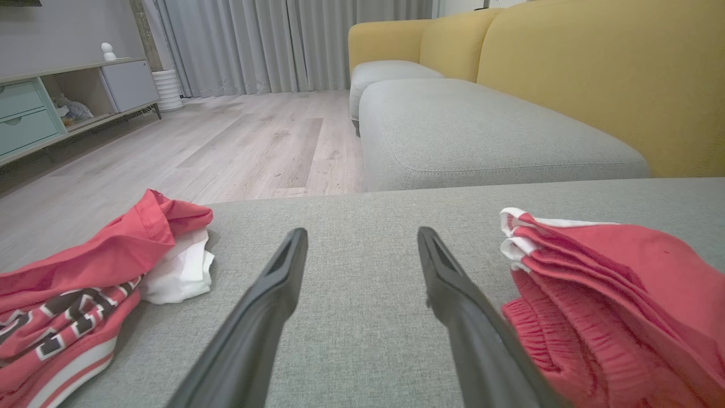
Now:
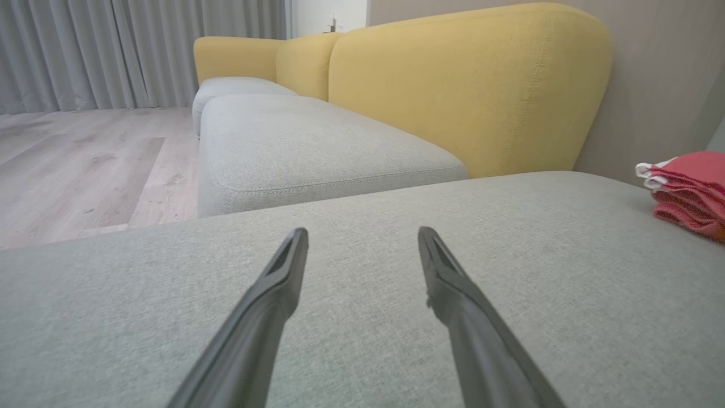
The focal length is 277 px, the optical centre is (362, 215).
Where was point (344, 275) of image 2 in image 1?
hidden
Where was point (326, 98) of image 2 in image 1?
[474, 79]
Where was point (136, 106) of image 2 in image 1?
[298, 90]
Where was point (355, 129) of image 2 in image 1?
[518, 116]
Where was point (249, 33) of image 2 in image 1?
[396, 15]
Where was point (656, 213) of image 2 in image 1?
out of view
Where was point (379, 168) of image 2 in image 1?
[546, 158]
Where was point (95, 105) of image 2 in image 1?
[270, 89]
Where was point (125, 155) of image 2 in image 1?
[296, 132]
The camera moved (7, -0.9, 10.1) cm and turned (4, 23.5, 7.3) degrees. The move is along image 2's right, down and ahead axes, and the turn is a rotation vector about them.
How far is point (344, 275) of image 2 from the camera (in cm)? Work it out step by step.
Match in image 1: hidden, so can't triangulate
Estimated depth ≈ 19.0 cm
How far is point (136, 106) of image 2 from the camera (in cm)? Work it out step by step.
Match in image 1: (298, 90)
Lens distortion: too large to triangulate
Estimated depth ≈ 275.7 cm
